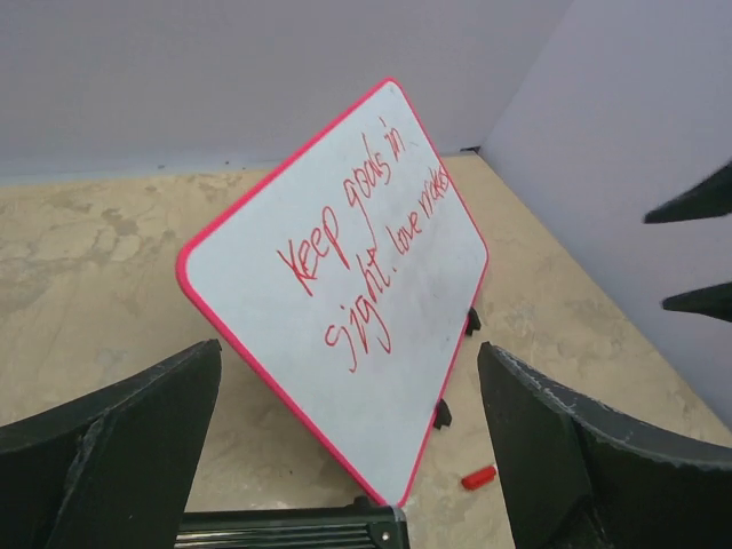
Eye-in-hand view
Estimate the camera's range to the spot at x=544, y=137.
87.4cm.
Estimate the camera's range to the spot at x=74, y=524.
7.6cm.
Estimate the camera's range to the spot at x=252, y=328.
32.3cm.
Estimate the camera's range to the spot at x=698, y=36.
65.1cm.
Estimate the camera's range to the spot at x=446, y=257.
57.2cm.
Estimate the camera's range to the spot at x=639, y=88.
72.3cm.
